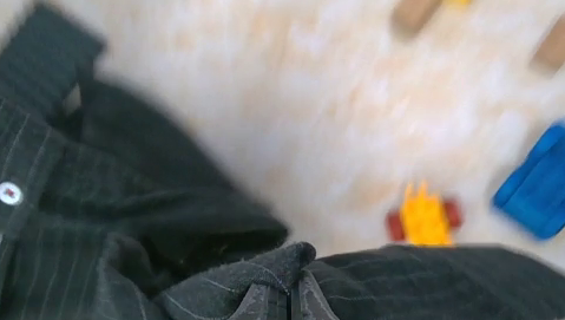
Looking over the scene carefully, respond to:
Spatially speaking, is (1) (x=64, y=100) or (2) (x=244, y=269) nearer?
(2) (x=244, y=269)

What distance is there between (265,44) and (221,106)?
3.27 inches

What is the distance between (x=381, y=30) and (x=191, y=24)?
0.708ft

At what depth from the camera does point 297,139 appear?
1.691ft

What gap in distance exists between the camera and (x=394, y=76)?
20.06 inches

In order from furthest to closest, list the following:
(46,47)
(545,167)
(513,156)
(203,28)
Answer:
(46,47)
(203,28)
(513,156)
(545,167)

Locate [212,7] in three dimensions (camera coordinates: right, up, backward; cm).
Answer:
(-7.8, 17.1, -59.7)

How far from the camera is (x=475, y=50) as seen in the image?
49.4 cm

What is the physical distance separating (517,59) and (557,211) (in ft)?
0.516

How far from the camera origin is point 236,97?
0.551 metres

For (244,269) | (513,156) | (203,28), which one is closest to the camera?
(244,269)

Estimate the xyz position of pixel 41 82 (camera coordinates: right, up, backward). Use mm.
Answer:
(-284, 91, -623)

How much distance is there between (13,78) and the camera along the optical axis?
25.04 inches

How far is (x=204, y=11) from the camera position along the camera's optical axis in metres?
0.599

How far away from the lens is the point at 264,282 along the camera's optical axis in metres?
0.125

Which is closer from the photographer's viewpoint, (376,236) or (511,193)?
(511,193)

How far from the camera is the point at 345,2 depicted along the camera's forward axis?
1.807 ft

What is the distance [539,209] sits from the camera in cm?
40.1

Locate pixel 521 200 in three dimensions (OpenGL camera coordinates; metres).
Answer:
(0.196, -0.033, -0.407)

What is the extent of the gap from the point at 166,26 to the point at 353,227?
32.2cm

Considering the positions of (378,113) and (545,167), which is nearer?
(545,167)

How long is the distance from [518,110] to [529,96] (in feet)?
0.055

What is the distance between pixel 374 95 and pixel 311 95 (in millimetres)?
64
